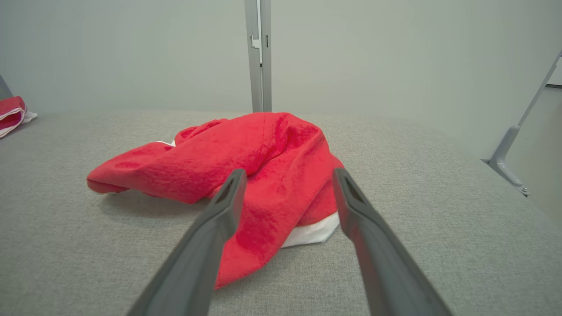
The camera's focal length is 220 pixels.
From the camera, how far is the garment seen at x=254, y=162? The depth is 24.2cm.
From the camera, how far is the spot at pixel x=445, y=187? The depth is 29.0cm.
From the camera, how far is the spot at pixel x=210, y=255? The depth is 6.9cm.
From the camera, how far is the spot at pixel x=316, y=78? The depth is 76.5cm.
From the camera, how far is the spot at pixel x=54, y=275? The depth is 18.6cm.
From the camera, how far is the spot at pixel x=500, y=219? The depth is 24.7cm.
